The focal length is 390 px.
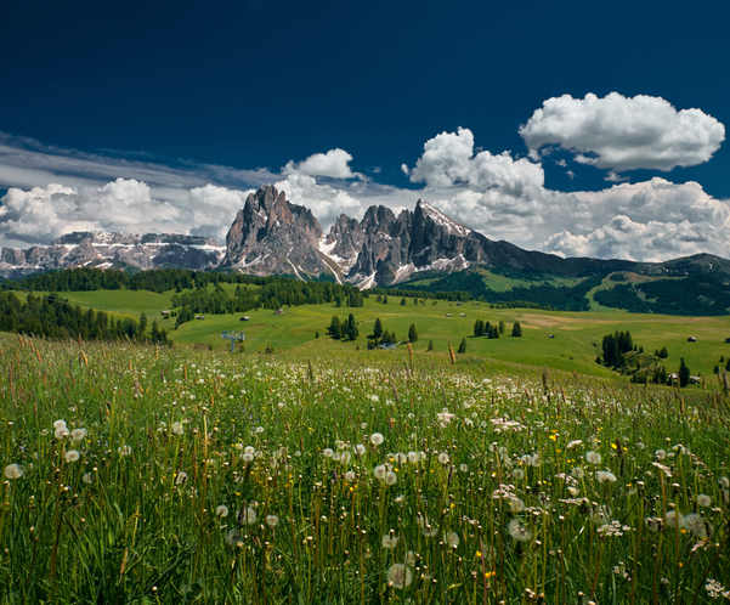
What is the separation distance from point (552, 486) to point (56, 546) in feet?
14.9

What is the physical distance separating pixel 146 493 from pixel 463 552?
9.56 ft

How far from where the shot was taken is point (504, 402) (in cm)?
983

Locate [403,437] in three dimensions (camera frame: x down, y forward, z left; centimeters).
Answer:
(214, 615, -61)

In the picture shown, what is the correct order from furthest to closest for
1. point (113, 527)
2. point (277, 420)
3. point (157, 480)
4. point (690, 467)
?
point (277, 420) > point (690, 467) > point (157, 480) > point (113, 527)

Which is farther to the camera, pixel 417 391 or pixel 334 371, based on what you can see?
pixel 334 371

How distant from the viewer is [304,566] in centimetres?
268

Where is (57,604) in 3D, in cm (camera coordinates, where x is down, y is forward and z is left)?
(182, 235, 186)

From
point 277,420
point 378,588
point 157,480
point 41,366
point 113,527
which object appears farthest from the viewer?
point 41,366

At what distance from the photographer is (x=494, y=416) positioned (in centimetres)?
745

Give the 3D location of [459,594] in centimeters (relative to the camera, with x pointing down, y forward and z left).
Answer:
(187, 248, -60)

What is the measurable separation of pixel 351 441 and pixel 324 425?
1.10m

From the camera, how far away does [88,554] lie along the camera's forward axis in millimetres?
2656

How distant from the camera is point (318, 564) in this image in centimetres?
259

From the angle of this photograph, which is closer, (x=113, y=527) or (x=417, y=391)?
(x=113, y=527)

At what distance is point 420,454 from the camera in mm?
4105

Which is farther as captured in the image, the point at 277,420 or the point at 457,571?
the point at 277,420

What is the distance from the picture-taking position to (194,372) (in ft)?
39.4

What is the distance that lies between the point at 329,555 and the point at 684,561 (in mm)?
2655

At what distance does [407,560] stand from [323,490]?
2.17 metres

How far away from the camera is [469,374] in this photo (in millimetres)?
18219

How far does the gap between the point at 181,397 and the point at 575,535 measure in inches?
277

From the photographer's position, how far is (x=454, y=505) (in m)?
3.67
